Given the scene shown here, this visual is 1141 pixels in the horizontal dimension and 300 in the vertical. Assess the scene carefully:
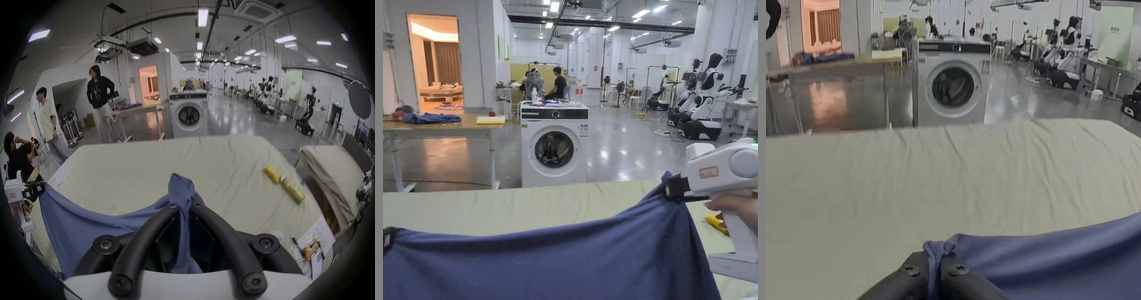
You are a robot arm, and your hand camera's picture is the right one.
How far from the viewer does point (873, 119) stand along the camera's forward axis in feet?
7.983

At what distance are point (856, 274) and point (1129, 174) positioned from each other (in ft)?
2.866

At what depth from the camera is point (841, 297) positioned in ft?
0.978

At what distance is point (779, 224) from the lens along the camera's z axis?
0.396 meters

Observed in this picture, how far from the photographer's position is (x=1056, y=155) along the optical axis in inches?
29.94

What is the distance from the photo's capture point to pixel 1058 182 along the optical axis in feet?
2.037

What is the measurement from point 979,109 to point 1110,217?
1.595m

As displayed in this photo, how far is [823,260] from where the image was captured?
34.9 cm

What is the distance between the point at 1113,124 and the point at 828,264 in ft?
4.662

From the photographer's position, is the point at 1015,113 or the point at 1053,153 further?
the point at 1015,113

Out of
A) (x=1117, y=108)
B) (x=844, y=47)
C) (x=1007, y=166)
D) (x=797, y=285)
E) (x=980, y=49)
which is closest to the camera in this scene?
(x=797, y=285)

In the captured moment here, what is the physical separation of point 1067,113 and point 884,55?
9.103 ft

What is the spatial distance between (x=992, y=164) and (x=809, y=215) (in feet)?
1.670

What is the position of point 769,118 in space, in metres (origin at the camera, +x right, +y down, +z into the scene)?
(-1.514, -0.273, 1.519)

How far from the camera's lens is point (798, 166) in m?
0.592

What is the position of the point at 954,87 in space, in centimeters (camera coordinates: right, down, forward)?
(1.1, -52.3, 189.5)

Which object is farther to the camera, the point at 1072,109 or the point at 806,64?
the point at 1072,109

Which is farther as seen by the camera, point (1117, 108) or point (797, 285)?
point (1117, 108)

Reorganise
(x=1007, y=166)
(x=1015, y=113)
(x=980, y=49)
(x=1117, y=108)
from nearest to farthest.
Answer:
(x=1007, y=166), (x=980, y=49), (x=1015, y=113), (x=1117, y=108)

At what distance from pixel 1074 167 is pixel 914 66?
1427 millimetres

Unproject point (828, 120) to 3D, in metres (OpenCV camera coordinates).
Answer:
(-1.399, -0.336, 2.358)

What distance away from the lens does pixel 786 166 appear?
585 millimetres

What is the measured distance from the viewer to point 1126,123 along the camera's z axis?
3.075m
